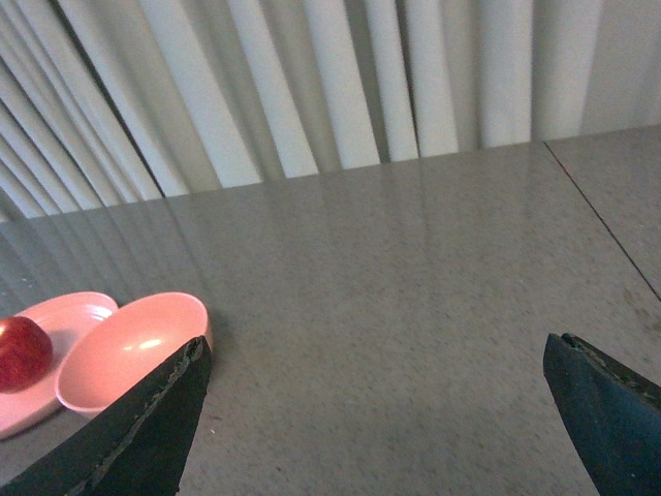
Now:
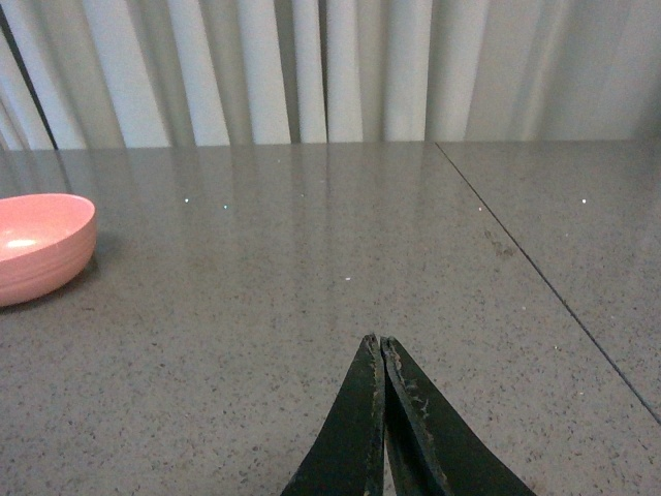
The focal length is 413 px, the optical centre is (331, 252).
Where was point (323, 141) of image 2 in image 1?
[415, 156]
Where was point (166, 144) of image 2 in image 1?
[258, 179]
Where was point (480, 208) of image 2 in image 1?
[614, 250]
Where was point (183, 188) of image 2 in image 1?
[281, 241]
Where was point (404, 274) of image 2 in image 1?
[528, 366]
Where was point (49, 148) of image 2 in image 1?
[158, 197]
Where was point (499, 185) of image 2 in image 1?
[634, 209]
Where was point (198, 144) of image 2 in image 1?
[288, 175]
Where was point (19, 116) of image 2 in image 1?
[128, 172]
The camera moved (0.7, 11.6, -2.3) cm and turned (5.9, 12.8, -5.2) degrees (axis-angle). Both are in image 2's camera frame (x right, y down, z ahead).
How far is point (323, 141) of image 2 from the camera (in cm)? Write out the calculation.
Same point in image 1: (415, 156)
Lens distortion: small
With the camera's turn undone = (415, 156) rotated by (-5.9, -12.8, 5.2) degrees = (327, 205)
Disparity in y = 205 − 141 = 64 px
Pixels from centre = 205 − 252 = -47 px
Depth = (focal length × move down − pixels from centre × move ahead) / disparity = (413 × 11.6 − (-47) × (-2.3)) / 64 = (4790.8 − 108.1) / 64 = 4682.7 / 64 = 73.2 cm
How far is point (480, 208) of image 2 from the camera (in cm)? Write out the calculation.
Same point in image 1: (614, 250)
Lens distortion: small
With the camera's turn undone = (614, 250) rotated by (-5.9, -12.8, 5.2) degrees = (494, 310)
Disparity in y = 310 − 208 = 102 px
Pixels from centre = 310 − 252 = 58 px
Depth = (focal length × move down − pixels from centre × move ahead) / disparity = (413 × 11.6 − 58 × (-2.3)) / 102 = (4790.8 − (-133.4)) / 102 = 4924.2 / 102 = 48.3 cm
